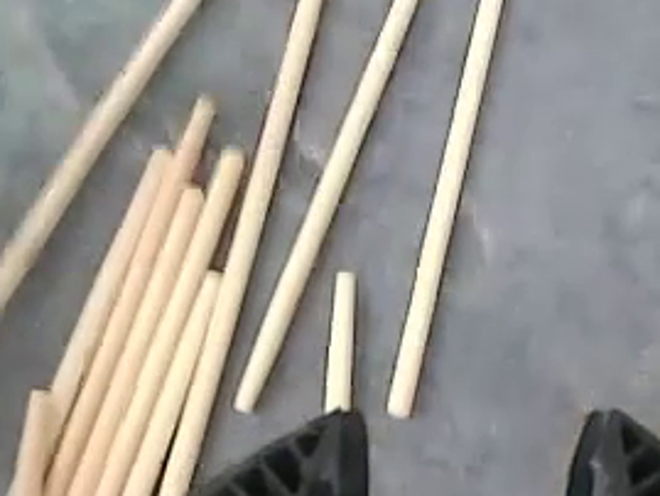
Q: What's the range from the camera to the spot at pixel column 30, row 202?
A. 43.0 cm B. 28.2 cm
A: B
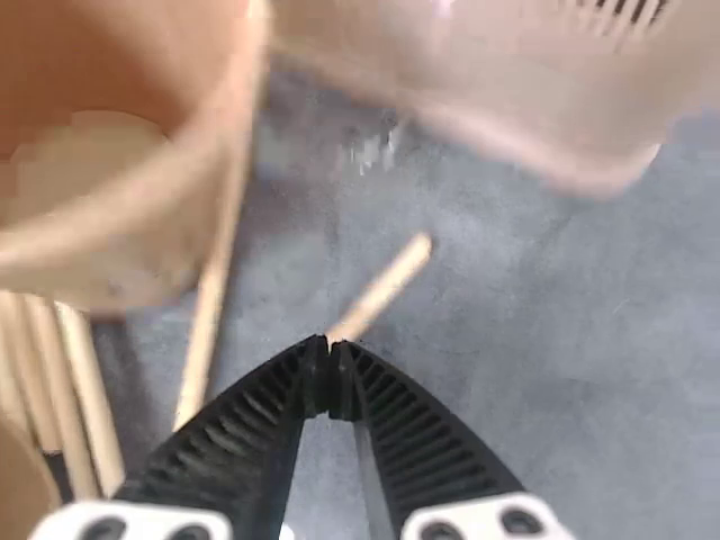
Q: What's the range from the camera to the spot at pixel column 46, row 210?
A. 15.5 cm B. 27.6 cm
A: A
